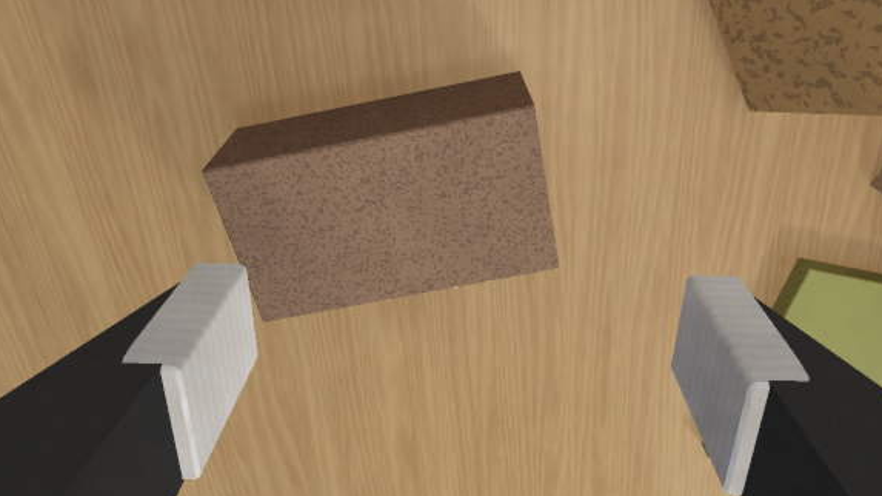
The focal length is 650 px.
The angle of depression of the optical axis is 60 degrees.
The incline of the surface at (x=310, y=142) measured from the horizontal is 89 degrees.
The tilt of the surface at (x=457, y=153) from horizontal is 0 degrees.
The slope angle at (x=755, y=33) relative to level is 59 degrees.
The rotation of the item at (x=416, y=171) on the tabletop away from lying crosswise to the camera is 12 degrees.
